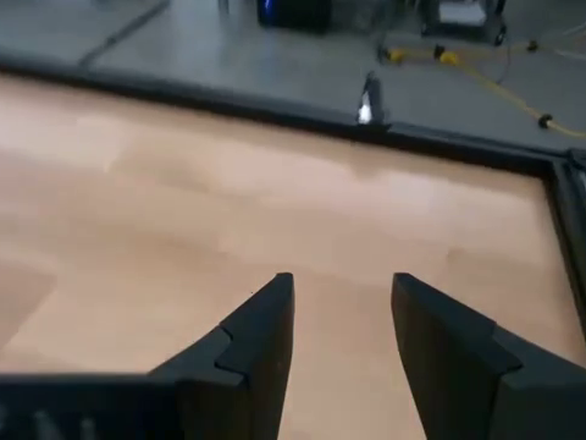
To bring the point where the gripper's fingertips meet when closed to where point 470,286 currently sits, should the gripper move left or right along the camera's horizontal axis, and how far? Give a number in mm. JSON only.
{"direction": "right", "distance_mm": 101}

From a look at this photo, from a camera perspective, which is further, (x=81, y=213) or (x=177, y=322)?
(x=81, y=213)

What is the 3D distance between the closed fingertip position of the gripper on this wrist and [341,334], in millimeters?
127

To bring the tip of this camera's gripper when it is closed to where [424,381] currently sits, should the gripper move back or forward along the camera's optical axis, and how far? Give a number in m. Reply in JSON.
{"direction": "back", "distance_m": 0.027}

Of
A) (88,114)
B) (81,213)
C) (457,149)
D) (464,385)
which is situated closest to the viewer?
(464,385)

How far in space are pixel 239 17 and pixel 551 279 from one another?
2.898m

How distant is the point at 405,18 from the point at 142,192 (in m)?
2.986

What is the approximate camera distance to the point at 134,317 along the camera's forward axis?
0.758ft

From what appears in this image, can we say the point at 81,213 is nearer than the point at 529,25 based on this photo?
Yes

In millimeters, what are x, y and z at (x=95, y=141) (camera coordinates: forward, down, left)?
(347, -69, 172)

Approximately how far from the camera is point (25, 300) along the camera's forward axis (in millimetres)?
238

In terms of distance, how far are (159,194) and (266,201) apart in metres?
0.082

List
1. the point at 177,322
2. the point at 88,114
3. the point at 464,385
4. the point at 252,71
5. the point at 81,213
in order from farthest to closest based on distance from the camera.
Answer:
the point at 252,71
the point at 88,114
the point at 81,213
the point at 177,322
the point at 464,385

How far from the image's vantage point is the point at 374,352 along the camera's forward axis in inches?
8.60

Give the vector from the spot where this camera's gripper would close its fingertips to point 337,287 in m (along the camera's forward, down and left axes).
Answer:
(0.139, 0.025, -0.013)

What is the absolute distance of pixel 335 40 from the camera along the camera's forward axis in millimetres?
2489

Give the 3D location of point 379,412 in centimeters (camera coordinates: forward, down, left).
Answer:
(19.6, 9.8, -4.4)

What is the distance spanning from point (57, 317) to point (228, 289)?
98 millimetres

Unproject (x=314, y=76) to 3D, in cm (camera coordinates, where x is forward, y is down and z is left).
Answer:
(214.7, -79.2, -12.0)

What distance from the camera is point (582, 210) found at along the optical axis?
0.275 m

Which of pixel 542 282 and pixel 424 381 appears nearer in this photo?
pixel 424 381

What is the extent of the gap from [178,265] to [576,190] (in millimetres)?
302

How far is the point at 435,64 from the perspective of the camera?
2265mm

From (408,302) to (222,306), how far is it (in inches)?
6.59

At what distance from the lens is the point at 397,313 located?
9.7 centimetres

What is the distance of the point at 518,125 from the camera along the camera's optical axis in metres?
1.839

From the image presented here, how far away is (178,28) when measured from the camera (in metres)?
2.531
